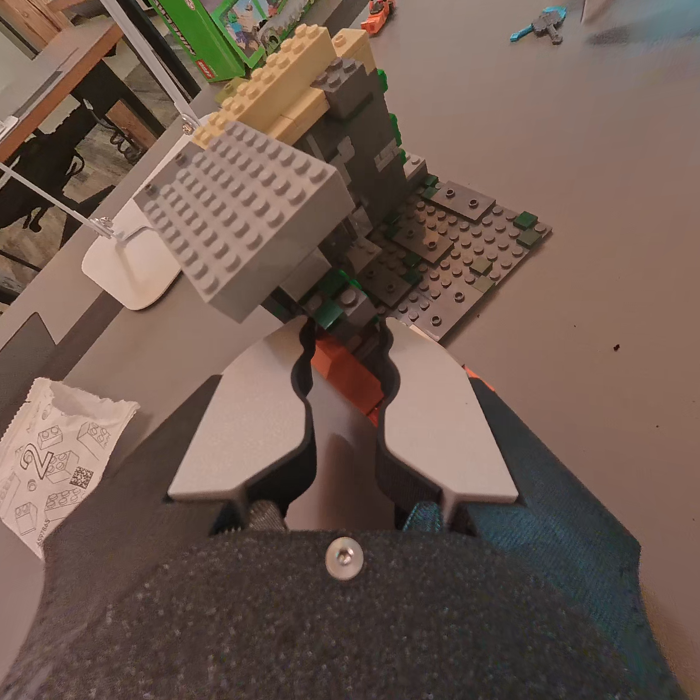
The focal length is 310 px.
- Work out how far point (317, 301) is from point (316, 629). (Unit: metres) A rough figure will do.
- Just about 0.09 metres.
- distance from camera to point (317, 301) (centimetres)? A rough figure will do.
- It's 11 centimetres away.
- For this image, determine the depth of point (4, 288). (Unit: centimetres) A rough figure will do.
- About 138 centimetres from the camera.
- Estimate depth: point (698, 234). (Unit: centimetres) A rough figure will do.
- Its depth is about 13 centimetres.
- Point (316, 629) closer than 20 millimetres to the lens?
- no
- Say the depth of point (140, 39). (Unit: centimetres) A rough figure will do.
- Its depth is about 25 centimetres.
